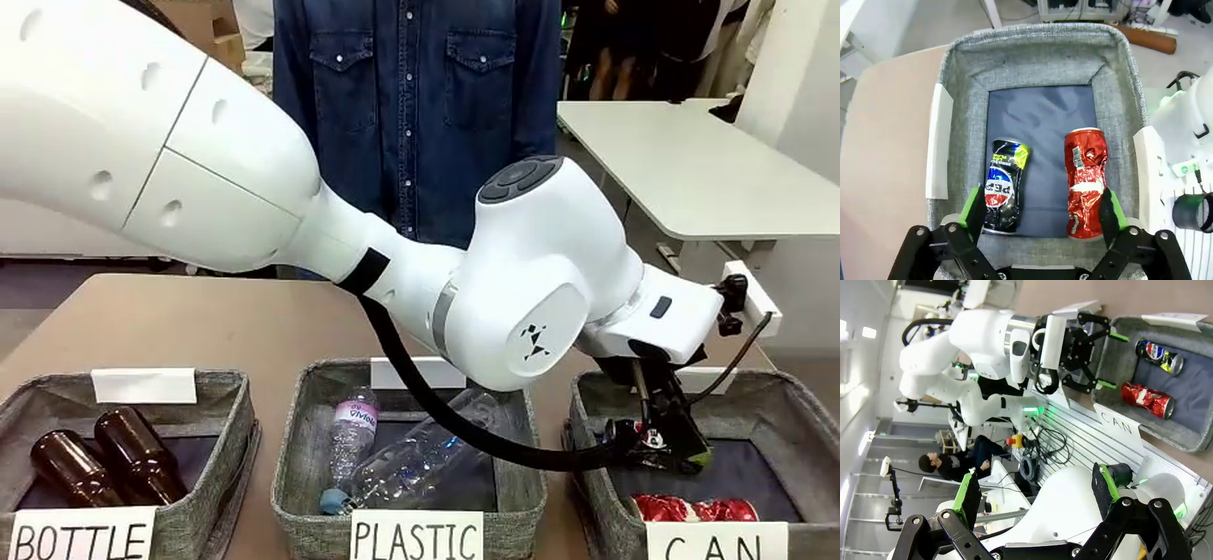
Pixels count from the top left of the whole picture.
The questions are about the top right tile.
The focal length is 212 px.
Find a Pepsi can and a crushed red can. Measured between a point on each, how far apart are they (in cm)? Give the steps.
Pepsi can: at (1004, 184), depth ≈ 24.3 cm
Crushed red can: at (1085, 181), depth ≈ 22.8 cm
Difference in the image plane ≈ 9.1 cm
Depth difference = 24.3 - 22.8 = 1.5 cm
Straight-line distance = √(difference in the image plane² + depth difference²) = √(9.1² + 1.5²) = 9.2 cm
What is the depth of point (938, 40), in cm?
148.4
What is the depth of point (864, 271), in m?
0.275
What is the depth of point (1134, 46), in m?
1.186
